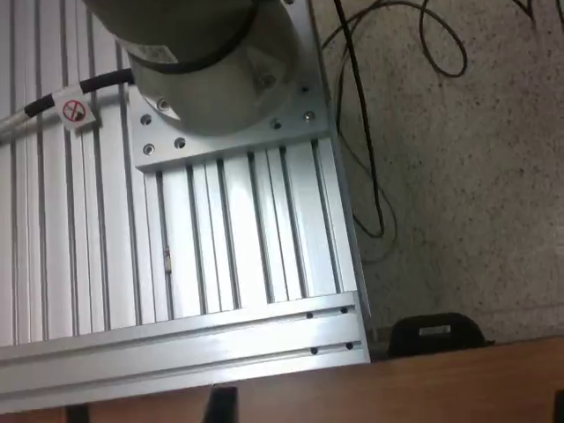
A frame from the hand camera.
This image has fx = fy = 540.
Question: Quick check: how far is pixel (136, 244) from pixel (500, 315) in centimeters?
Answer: 92.2 cm

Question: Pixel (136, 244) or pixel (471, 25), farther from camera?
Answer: Pixel (471, 25)

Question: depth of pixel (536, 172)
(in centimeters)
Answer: 121.8 cm

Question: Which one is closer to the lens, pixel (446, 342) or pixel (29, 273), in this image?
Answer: Pixel (29, 273)

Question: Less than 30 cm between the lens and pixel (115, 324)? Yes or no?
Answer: No

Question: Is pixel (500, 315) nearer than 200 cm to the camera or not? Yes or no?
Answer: Yes

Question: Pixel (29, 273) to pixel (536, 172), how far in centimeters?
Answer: 108.1 cm

